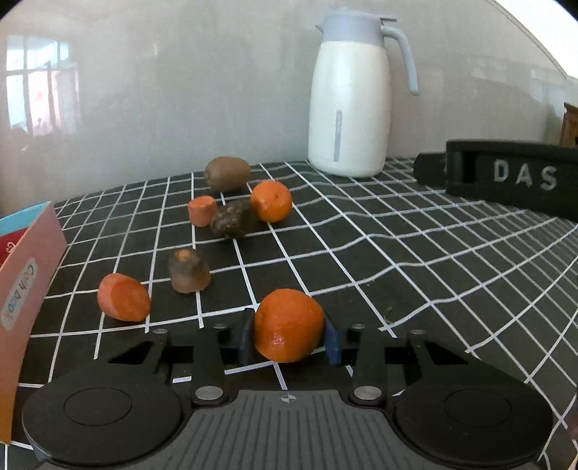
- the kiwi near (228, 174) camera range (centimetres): 32
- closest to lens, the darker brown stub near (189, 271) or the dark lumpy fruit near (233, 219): darker brown stub
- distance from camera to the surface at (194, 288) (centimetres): 19
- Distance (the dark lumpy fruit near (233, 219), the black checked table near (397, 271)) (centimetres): 15
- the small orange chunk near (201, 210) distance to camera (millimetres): 262
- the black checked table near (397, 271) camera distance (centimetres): 21
